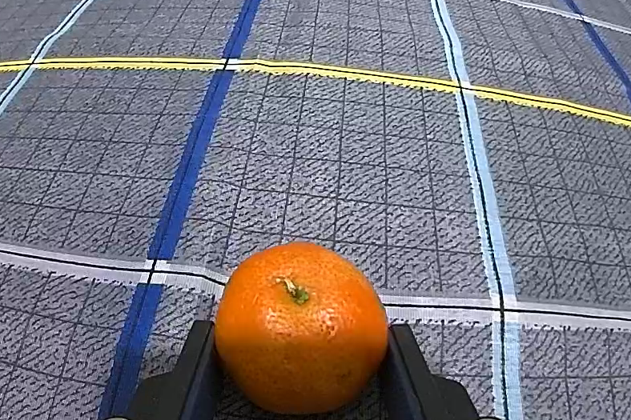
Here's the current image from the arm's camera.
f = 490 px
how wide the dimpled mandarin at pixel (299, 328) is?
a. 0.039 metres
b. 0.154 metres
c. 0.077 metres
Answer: a.
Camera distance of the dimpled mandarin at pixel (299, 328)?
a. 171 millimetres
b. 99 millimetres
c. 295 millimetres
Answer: b.
